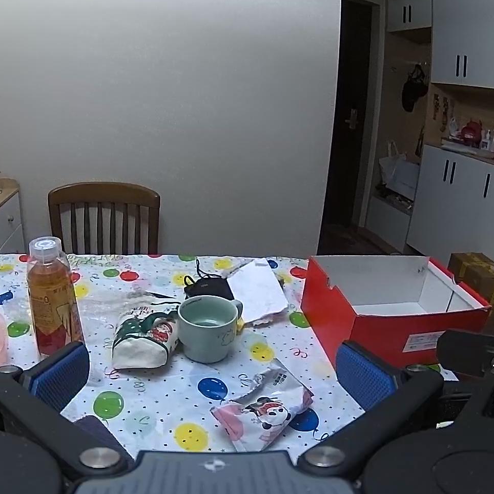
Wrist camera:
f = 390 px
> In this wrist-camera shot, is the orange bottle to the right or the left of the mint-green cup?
Left
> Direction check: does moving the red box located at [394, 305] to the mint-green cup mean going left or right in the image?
Left
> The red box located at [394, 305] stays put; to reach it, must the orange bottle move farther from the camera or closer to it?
Farther
